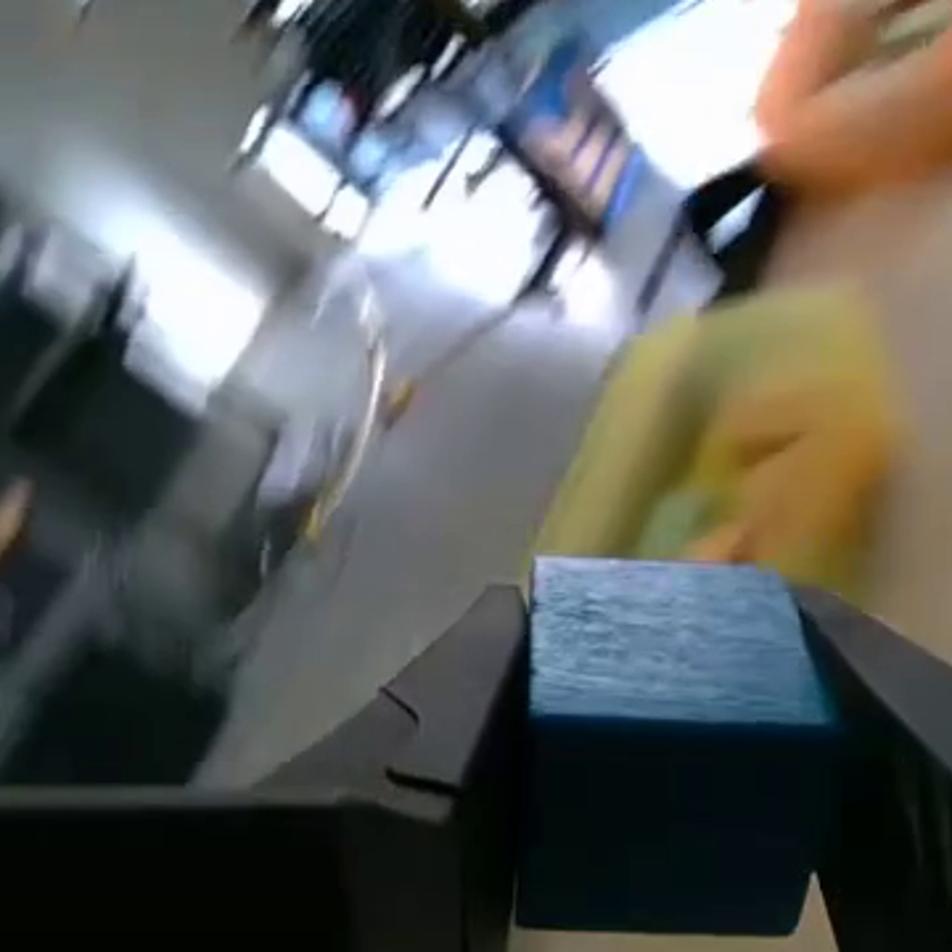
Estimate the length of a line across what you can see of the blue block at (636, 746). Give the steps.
Real size ~ 2.7 cm
Edge pixels: (530, 741), (831, 757)
Size in pixels = sqrt((831 - 530)**2 + (757 - 741)**2) = 301 px
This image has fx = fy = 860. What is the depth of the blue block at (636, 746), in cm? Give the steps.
Depth = focal length * real size / size in pixels = 860 * 2.7 / 301 = 7.7 cm
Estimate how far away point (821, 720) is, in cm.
7.7
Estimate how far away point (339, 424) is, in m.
3.426
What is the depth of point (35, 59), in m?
3.414
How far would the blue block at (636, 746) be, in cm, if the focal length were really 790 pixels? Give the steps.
Depth = focal length * real size / size in pixels = 790 * 2.7 / 301 = 7.1 cm
